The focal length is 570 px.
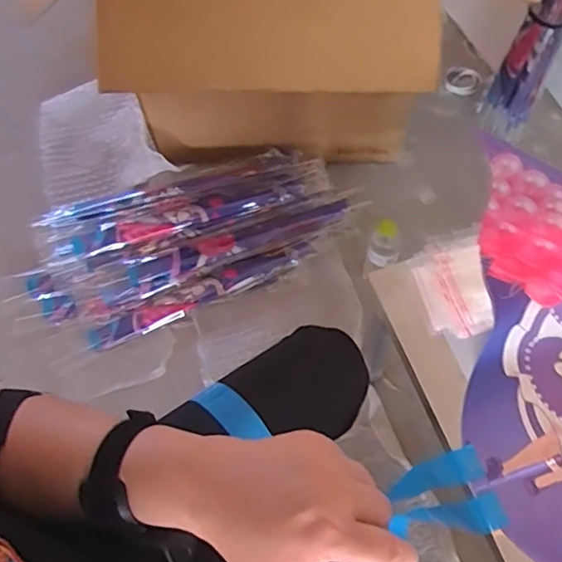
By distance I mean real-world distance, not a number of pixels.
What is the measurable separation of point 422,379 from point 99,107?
111.6 centimetres

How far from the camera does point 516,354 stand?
719mm

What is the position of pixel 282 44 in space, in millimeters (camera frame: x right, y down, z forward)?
(3, -405, 970)

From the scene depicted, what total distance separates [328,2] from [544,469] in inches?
30.65

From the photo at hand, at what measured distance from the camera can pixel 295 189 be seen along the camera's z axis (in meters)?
1.29

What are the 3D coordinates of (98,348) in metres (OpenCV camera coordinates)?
(-0.380, 0.140, 1.204)

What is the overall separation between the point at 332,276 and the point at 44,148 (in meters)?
0.78

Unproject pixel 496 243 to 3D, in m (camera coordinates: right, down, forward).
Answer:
(0.292, -0.051, 0.770)

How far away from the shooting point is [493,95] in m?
1.33

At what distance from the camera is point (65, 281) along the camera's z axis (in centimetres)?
125.5

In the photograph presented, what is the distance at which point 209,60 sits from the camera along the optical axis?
975 millimetres

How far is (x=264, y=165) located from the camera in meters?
1.30

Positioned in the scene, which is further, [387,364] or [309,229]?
[309,229]

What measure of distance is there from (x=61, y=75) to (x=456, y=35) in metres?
1.03

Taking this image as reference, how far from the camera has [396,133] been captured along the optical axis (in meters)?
1.23

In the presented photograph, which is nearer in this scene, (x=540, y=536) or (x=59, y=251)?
(x=540, y=536)

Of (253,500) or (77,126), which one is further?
(77,126)

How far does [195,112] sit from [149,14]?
29.1 centimetres

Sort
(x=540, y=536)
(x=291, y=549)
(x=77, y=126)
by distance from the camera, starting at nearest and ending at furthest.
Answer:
1. (x=291, y=549)
2. (x=540, y=536)
3. (x=77, y=126)

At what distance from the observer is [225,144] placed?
1310 millimetres

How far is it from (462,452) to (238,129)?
2.793ft

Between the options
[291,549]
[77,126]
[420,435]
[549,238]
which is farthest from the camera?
[77,126]

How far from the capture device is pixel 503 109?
1.32 m
